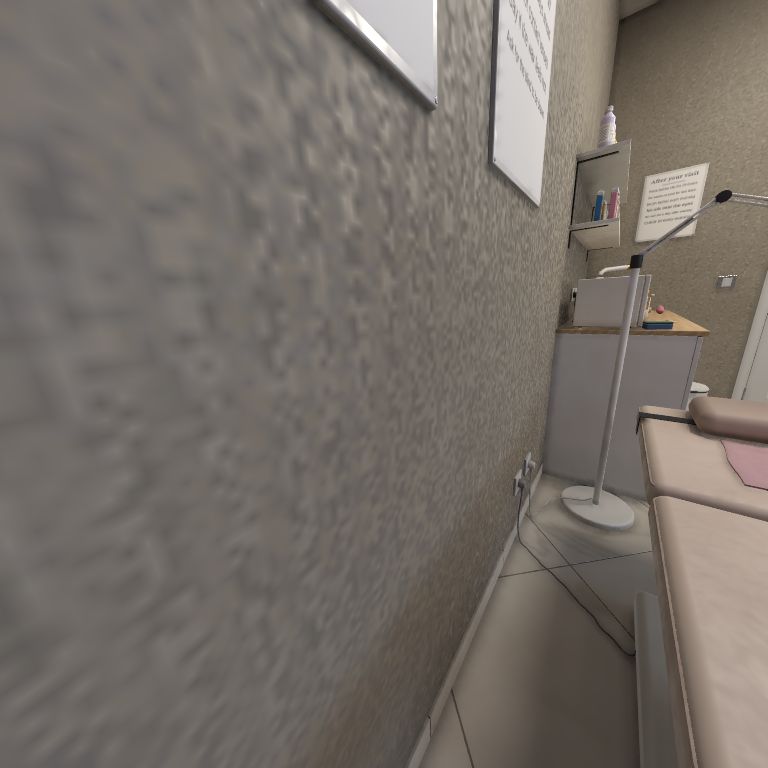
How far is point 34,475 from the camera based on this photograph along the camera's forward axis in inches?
6.37

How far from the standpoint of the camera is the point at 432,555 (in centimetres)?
62.0

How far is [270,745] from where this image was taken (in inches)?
12.78

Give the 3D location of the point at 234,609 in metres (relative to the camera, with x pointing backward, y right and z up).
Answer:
(-0.269, -0.136, -0.206)

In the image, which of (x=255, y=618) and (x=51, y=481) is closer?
(x=51, y=481)

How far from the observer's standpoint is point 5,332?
14.8 cm

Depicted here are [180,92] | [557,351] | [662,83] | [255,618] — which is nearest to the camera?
[180,92]

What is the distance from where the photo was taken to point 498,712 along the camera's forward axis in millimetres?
774

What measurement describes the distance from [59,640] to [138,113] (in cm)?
32.1

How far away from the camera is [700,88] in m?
1.932

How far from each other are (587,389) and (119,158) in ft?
5.978

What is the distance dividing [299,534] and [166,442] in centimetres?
17.6

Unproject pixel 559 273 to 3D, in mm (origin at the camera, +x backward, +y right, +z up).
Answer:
(-1430, 852, 537)

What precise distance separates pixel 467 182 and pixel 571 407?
1.453 meters

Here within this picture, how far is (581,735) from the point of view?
72.6cm

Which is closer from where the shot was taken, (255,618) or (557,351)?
(255,618)

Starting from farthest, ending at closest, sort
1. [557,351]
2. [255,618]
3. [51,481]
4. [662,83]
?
[662,83] > [557,351] > [255,618] > [51,481]

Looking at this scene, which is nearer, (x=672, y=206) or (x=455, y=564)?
(x=455, y=564)

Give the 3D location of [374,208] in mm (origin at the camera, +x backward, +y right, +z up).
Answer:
(-348, -11, 208)

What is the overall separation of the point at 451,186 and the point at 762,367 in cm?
301.0

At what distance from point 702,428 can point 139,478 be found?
1364 millimetres

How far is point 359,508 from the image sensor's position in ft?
1.308

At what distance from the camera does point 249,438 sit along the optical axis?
25.9 cm
